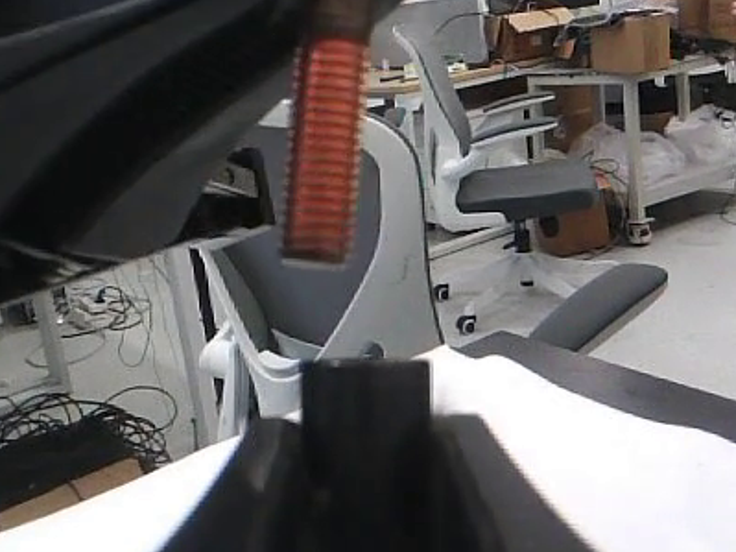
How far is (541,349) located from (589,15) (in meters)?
2.807

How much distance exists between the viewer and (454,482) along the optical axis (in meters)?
0.099

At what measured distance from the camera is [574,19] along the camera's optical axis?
3.426m

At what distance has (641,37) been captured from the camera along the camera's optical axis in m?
3.188

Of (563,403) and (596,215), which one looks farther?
(596,215)

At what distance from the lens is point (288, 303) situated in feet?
4.158

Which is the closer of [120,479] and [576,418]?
[576,418]

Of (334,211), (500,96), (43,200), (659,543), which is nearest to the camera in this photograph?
(334,211)

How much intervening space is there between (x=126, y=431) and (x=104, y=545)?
150.8cm

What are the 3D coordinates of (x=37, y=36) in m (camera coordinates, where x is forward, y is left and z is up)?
(0.107, 0.040, 0.029)

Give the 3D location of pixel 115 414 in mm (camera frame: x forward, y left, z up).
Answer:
(2145, 594, -324)

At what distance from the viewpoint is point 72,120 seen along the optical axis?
11.4 cm

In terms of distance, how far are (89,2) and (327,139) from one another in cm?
3.7

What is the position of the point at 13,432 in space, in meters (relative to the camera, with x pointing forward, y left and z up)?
(2.089, 0.808, -0.356)

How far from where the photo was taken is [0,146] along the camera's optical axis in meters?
0.112

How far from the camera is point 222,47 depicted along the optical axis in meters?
0.114

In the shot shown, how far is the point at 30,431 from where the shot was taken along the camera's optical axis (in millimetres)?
2097

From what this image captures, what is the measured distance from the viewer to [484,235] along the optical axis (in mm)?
3541

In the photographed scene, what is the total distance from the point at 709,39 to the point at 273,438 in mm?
3829

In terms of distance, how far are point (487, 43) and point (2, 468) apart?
243.5cm

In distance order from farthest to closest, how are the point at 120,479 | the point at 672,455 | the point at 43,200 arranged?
the point at 120,479 → the point at 672,455 → the point at 43,200

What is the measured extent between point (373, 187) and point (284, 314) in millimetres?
347

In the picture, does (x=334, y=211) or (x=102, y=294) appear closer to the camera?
(x=334, y=211)
